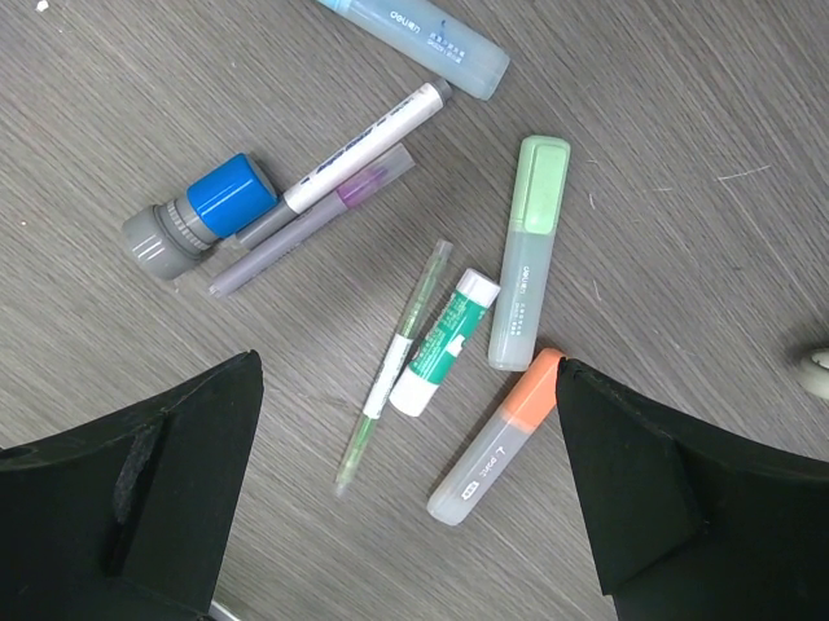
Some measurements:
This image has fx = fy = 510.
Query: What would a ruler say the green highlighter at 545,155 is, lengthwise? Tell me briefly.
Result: 117 millimetres, roughly.
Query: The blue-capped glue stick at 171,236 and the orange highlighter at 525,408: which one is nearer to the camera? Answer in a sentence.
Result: It's the blue-capped glue stick.
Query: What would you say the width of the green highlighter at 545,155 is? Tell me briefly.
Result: Maybe 22 millimetres.
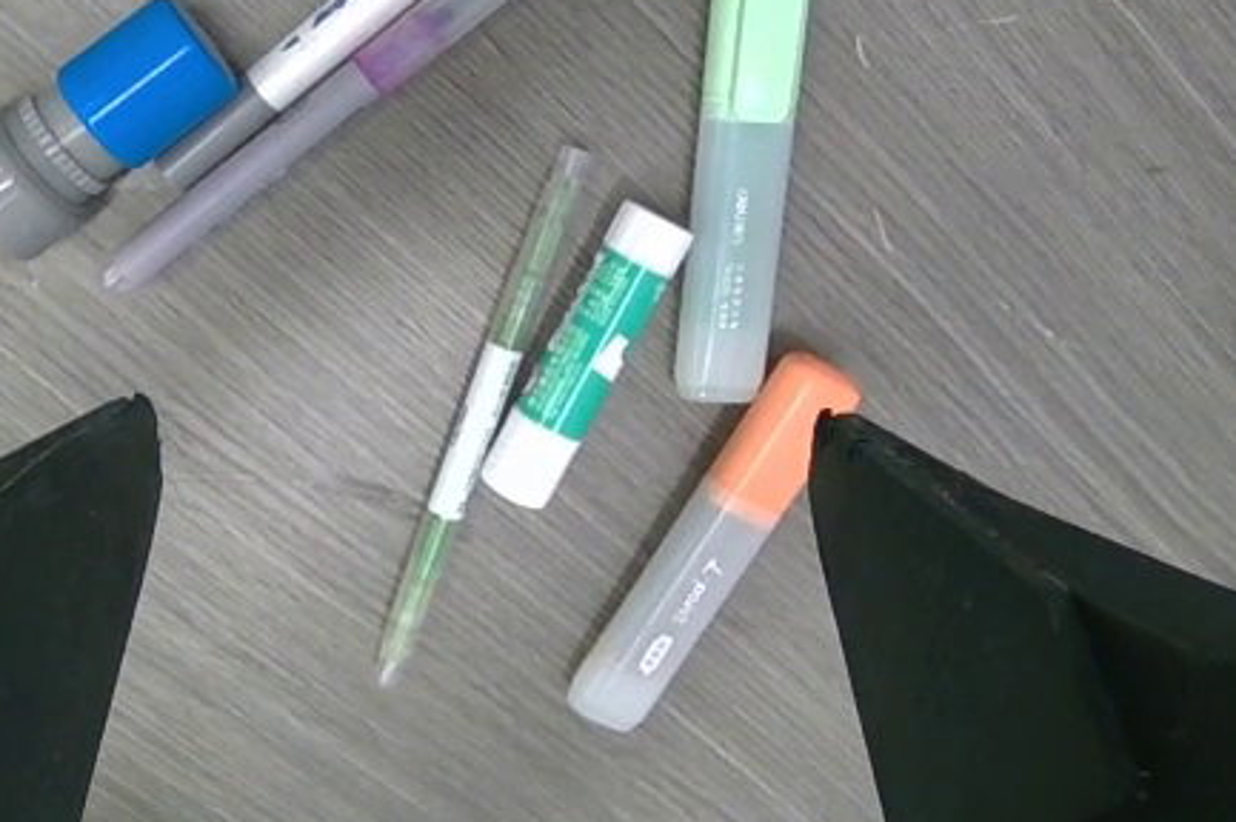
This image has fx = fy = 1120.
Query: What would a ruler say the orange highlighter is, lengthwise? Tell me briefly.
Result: 117 millimetres, roughly.
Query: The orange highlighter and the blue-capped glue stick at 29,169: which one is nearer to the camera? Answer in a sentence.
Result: It's the blue-capped glue stick.
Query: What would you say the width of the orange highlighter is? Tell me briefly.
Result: Maybe 22 millimetres.
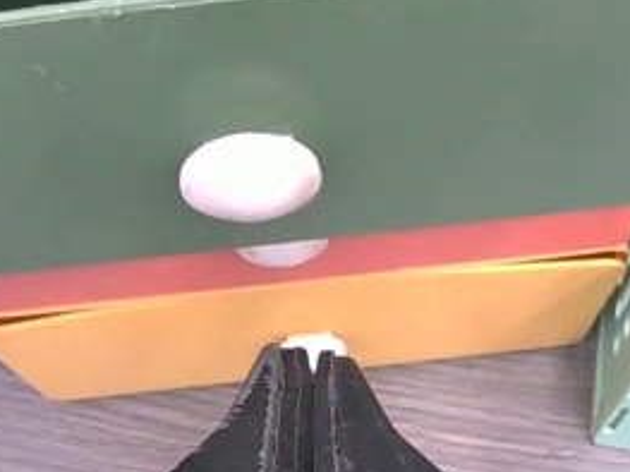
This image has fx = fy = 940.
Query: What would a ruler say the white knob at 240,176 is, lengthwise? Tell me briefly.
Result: 21 millimetres, roughly.
